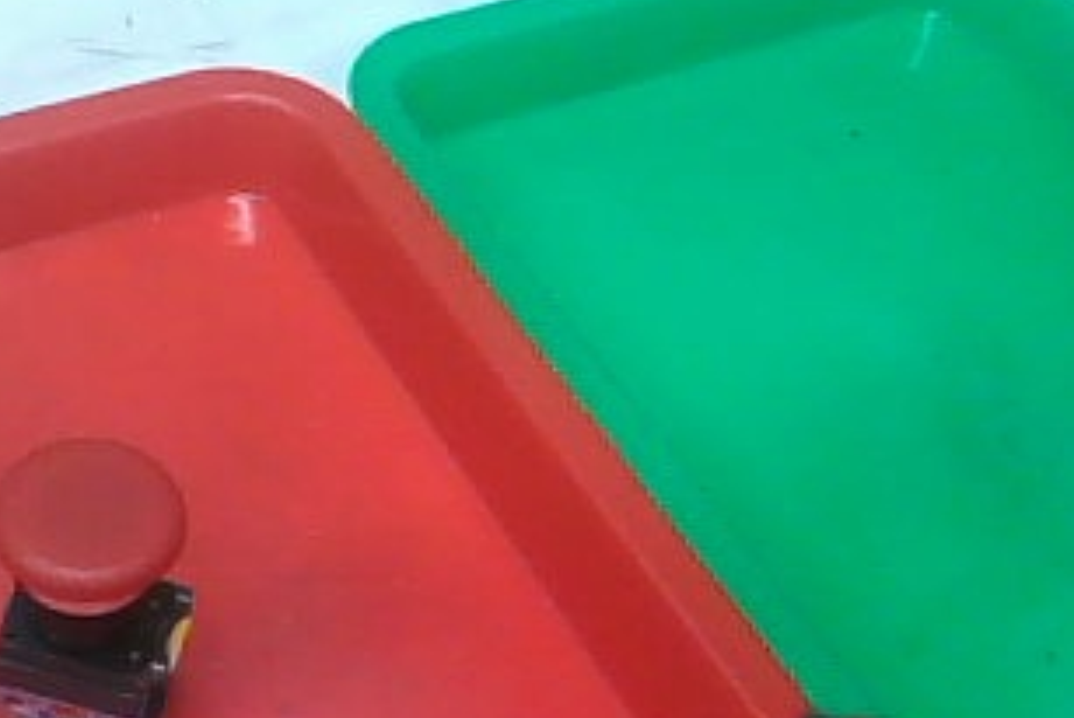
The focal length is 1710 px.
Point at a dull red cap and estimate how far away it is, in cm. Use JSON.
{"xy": [82, 520], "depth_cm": 33.1}
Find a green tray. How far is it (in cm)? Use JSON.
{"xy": [1040, 404], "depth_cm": 48.7}
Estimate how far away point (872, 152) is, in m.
0.55
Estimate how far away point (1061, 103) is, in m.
0.57
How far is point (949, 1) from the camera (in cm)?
59.9
